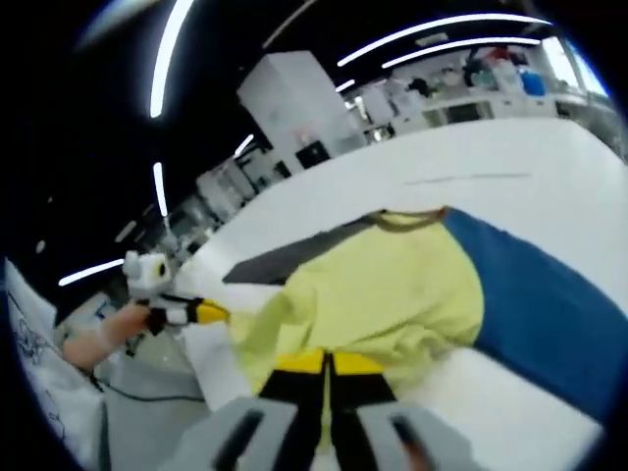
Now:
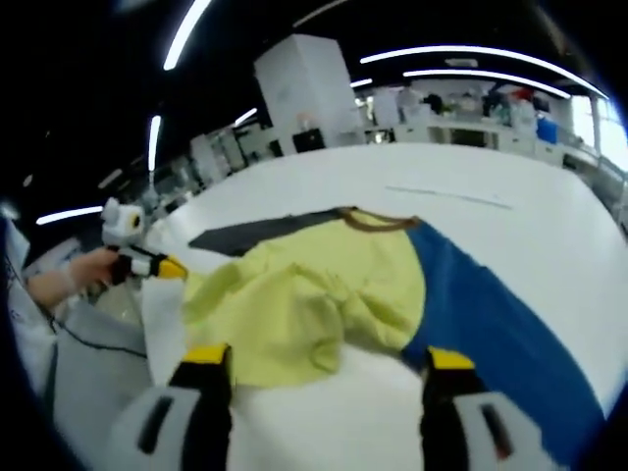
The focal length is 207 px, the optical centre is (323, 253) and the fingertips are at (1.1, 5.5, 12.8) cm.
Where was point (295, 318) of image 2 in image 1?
[362, 334]
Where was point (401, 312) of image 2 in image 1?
[463, 303]
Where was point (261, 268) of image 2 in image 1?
[310, 292]
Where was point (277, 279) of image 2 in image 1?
[328, 300]
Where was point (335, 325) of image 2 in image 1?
[403, 332]
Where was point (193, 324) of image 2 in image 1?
[251, 363]
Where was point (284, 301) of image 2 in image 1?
[343, 321]
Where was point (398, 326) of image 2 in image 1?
[465, 318]
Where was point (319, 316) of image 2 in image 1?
[385, 328]
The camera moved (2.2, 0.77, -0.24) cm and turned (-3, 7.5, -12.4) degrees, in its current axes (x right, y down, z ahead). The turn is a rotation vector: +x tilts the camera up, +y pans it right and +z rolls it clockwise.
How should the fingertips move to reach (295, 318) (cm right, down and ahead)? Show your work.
Same point in image 1: (362, 334)
Lens distortion: too large to triangulate
Estimated depth ≈ 17.5 cm
Right of the camera ≈ -2.4 cm
Down from the camera ≈ 5.7 cm
From the fingertips = (right, down, depth) - fingertips = (-2.4, 5.7, 17.5) - (1.1, 5.5, 12.8) = (-3.5, 0.2, 4.7) cm
Between the fingers? no
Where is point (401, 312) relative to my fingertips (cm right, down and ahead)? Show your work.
Same point in image 1: (463, 303)
Lens distortion: too large to triangulate
Estimated depth ≈ 17.1 cm
Right of the camera ≈ 7.0 cm
Down from the camera ≈ 5.3 cm
From the fingertips = (right, down, depth) - fingertips = (7.0, 5.3, 17.1) - (1.1, 5.5, 12.8) = (5.9, -0.2, 4.3) cm
Between the fingers? no
